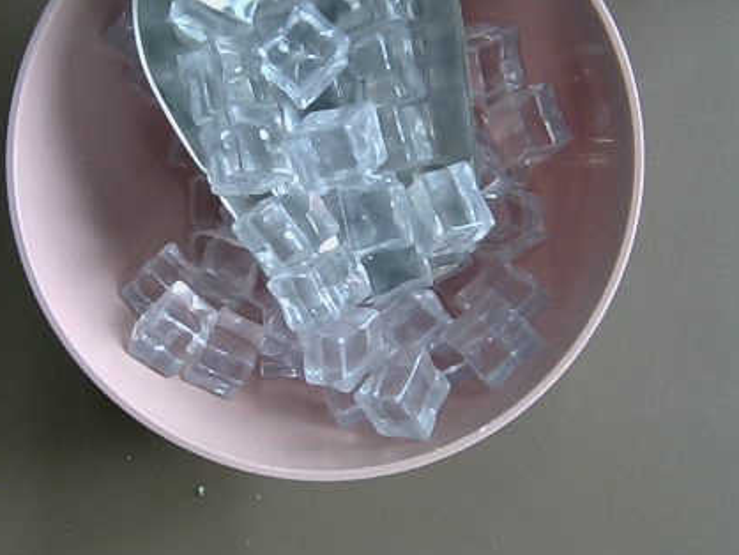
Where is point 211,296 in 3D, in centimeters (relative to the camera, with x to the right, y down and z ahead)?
(-5.8, 0.7, 29.6)

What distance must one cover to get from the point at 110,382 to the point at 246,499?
0.389ft

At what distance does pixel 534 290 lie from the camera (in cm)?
28.4

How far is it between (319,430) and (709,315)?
0.177m

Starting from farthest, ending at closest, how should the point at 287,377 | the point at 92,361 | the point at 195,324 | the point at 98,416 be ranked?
1. the point at 98,416
2. the point at 287,377
3. the point at 195,324
4. the point at 92,361

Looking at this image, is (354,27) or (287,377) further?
(287,377)

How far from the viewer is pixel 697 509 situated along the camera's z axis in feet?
1.157

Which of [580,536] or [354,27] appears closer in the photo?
[354,27]

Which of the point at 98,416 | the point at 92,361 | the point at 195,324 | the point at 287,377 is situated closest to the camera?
the point at 92,361

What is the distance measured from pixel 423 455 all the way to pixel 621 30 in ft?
0.670

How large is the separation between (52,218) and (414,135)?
0.405ft

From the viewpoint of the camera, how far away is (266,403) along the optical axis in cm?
30.1

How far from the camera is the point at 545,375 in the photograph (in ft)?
0.839

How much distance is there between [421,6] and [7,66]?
196 millimetres

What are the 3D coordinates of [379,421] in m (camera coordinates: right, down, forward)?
(0.003, 0.048, 0.271)

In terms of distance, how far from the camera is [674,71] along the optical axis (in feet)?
1.151

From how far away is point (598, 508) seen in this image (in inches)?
13.87

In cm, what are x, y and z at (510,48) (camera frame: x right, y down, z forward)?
(5.0, -8.2, 29.8)

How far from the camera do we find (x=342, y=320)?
0.268 metres

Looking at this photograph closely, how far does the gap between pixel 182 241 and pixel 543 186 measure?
14.3 centimetres

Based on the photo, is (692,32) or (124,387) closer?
(124,387)

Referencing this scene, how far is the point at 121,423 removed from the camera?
351mm

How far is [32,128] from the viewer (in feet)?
0.855
